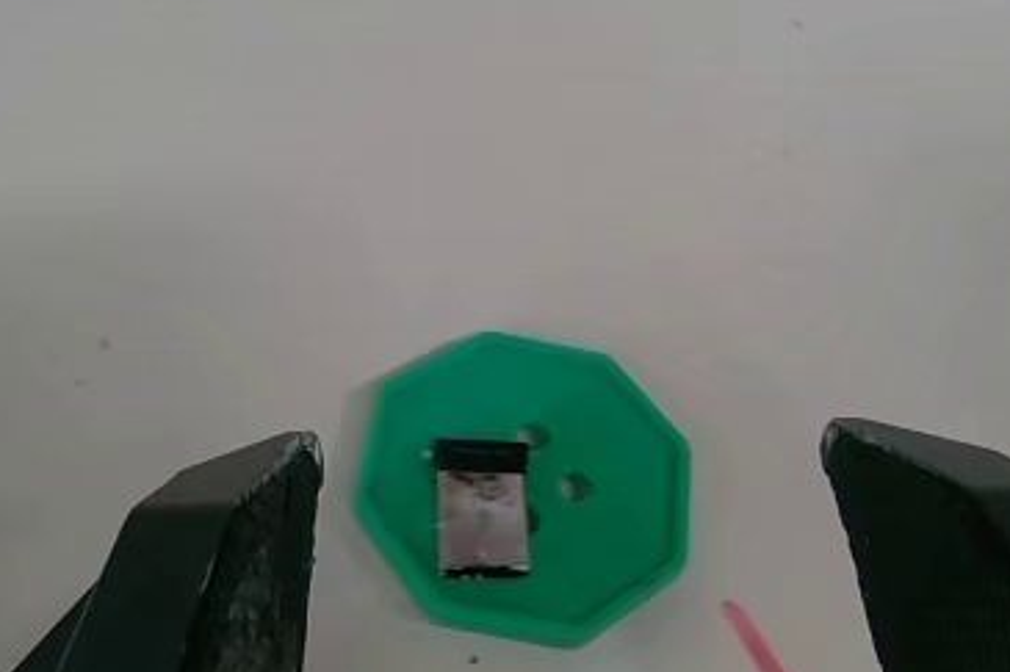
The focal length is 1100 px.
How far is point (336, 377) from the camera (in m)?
0.154
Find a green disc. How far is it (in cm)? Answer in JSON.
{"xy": [604, 452], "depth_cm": 15.1}
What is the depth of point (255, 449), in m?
0.090
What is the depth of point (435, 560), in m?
0.138
